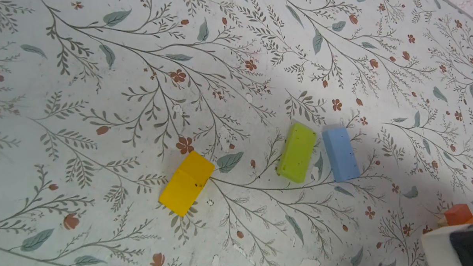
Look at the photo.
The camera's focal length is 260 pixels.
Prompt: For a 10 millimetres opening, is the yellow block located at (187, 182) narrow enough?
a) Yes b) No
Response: b

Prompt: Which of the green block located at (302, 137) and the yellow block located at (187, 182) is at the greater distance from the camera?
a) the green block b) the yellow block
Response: a

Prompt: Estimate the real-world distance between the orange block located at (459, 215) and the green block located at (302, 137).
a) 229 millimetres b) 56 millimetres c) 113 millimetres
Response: a

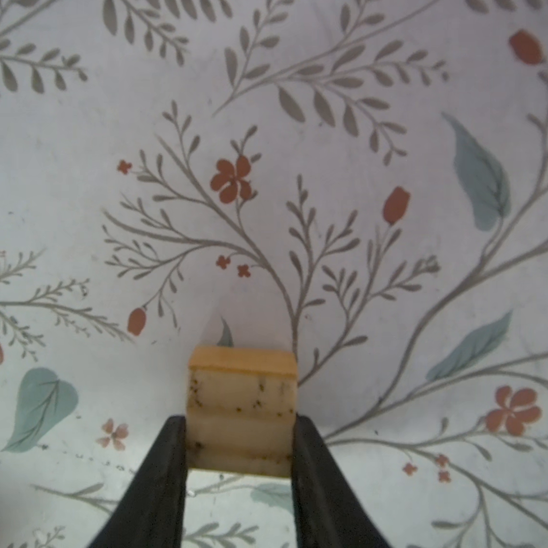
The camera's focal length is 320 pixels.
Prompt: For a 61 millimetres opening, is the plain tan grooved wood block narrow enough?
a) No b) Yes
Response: b

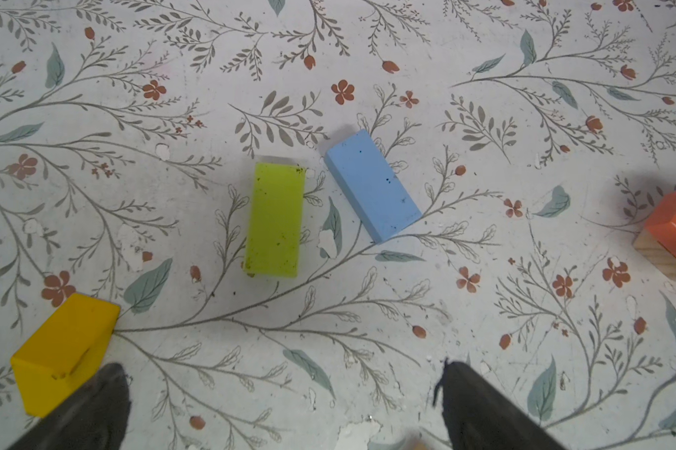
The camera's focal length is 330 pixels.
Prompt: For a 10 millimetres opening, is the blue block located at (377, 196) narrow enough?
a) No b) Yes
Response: a

